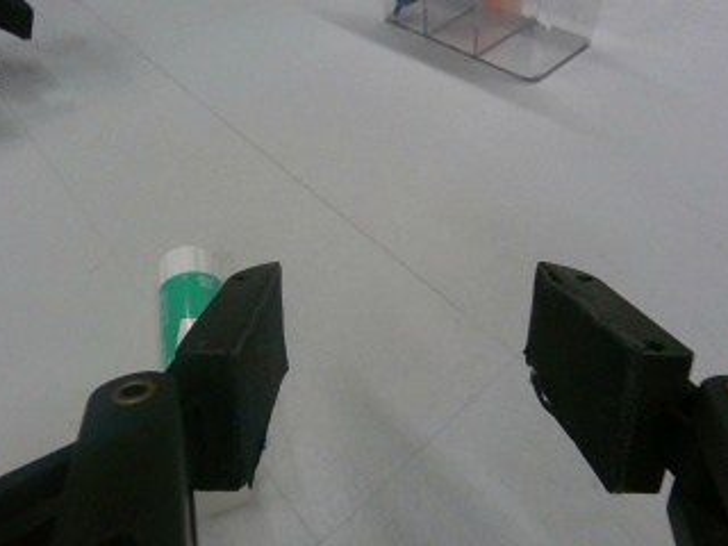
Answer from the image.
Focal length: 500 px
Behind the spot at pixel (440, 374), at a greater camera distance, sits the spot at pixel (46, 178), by 9 cm.
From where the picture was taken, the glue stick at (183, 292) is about 18 cm away.
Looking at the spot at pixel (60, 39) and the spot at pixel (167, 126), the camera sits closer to the spot at pixel (167, 126).
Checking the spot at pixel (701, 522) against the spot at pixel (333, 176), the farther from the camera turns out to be the spot at pixel (333, 176).
